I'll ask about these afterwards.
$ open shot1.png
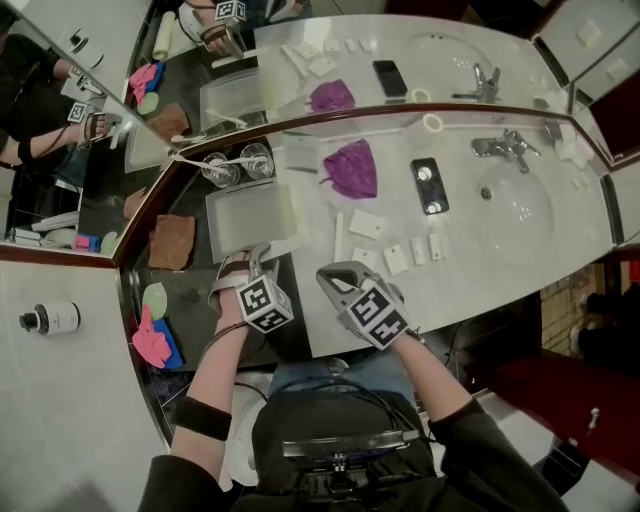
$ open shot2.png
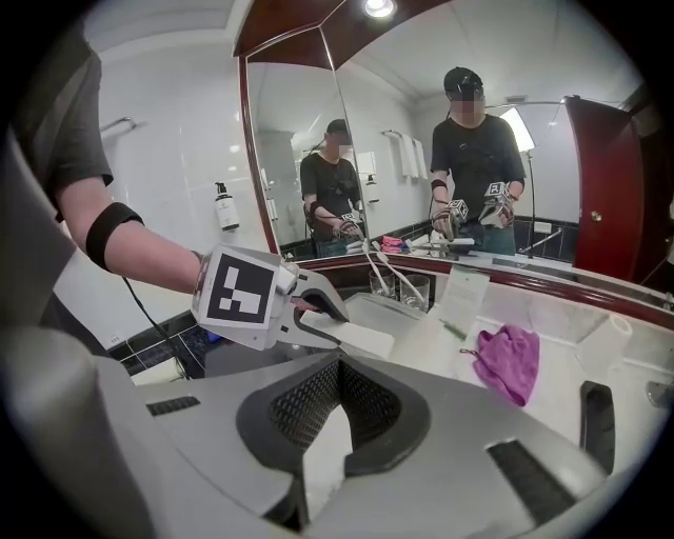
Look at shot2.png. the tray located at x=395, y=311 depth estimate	37.1 cm
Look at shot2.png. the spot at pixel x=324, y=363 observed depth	8.7 cm
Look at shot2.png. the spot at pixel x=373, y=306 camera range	41.0 cm
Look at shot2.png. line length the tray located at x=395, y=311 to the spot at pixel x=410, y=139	141.1 cm
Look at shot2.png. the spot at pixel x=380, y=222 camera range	102.3 cm
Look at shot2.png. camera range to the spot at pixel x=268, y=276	14.0 cm
